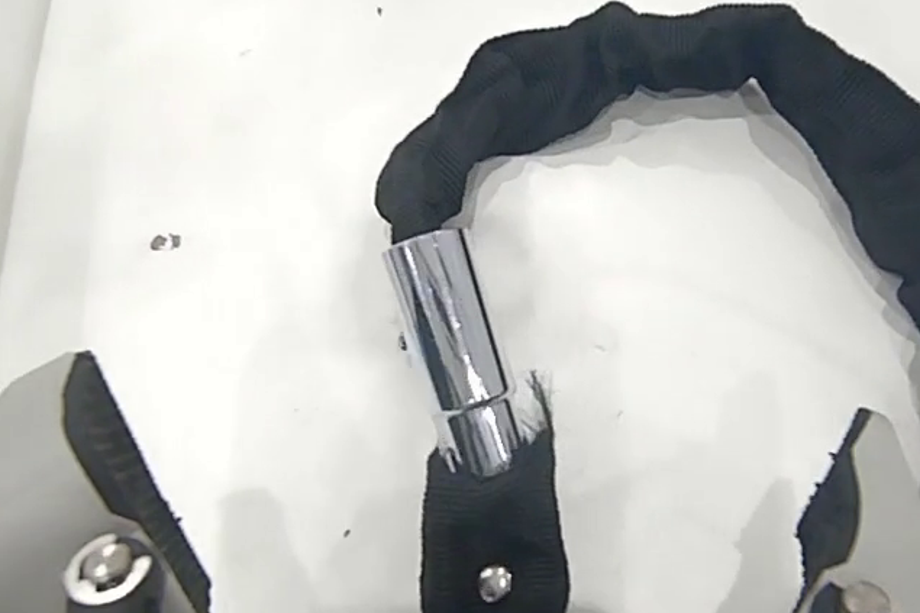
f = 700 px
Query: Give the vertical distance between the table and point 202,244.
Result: 0.0 in
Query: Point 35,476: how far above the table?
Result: 2.9 in
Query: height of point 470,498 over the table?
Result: 0.9 in
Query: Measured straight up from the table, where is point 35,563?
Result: 2.9 in
